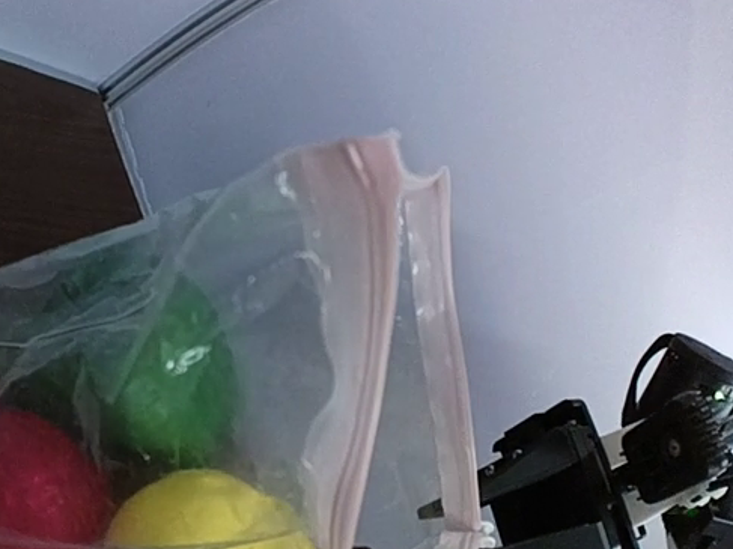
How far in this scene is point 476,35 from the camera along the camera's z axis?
1.809 ft

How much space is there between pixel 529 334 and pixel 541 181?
0.17 m

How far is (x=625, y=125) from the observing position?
1.716 feet

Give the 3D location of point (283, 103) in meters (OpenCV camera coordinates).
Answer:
(-0.099, -0.211, 0.591)

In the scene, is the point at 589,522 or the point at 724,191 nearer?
the point at 589,522

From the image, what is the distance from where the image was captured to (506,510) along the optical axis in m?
0.24

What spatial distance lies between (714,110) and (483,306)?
38.2cm

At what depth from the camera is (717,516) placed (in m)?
0.25

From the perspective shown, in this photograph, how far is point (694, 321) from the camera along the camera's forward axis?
20.29 inches

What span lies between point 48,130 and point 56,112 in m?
0.04

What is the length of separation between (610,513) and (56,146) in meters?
0.57

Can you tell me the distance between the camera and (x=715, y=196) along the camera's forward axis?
504 mm

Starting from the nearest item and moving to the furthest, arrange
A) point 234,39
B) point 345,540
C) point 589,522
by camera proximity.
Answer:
point 345,540 < point 589,522 < point 234,39

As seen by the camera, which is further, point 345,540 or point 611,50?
point 611,50

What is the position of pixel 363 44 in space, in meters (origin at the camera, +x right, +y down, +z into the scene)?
(-0.001, -0.279, 0.573)

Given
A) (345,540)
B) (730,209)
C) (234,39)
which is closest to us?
(345,540)

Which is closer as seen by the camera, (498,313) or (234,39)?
(498,313)

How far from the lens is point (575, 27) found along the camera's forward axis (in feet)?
1.74

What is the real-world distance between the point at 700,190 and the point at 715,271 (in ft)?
0.32

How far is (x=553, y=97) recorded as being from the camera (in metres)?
0.54

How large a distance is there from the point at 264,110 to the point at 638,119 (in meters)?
0.45

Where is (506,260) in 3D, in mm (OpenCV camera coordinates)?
(157, -16, 555)

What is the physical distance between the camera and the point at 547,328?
0.55 meters
